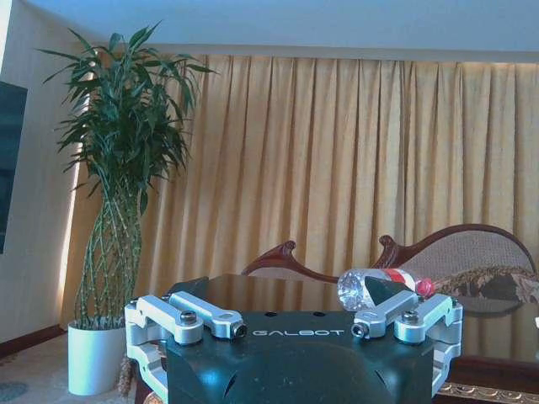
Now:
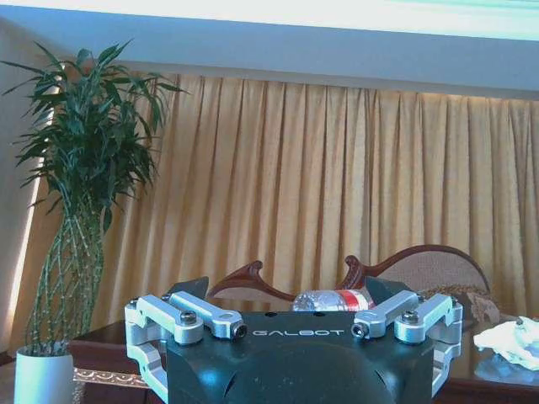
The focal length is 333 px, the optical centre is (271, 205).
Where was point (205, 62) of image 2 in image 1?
[234, 41]
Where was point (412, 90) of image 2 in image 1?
[451, 60]
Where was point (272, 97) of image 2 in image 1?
[302, 74]
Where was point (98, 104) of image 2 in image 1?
[131, 89]
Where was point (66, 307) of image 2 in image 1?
[109, 285]
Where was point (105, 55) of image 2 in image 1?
[136, 38]
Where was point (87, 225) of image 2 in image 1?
[125, 207]
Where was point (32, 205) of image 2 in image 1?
[74, 189]
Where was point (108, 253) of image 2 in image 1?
[146, 234]
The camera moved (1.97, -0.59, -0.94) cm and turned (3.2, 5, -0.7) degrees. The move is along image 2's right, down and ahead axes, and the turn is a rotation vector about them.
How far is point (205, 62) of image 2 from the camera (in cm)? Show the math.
Match in image 1: (234, 41)
Lens distortion: small
Without the rotation = (234, 41) rotated by (-3.2, -5, 0.7) degrees = (207, 61)
Disparity in x = 207 - 205 = 2 px, too small to triangulate
Depth ≈ 239.4 cm
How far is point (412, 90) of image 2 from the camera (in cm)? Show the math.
Match in image 1: (451, 60)
Lens distortion: small
Without the rotation = (451, 60) rotated by (-3.2, -5, 0.7) degrees = (413, 89)
Disparity in x = 413 - 412 = 1 px, too small to triangulate
Depth ≈ 266.3 cm
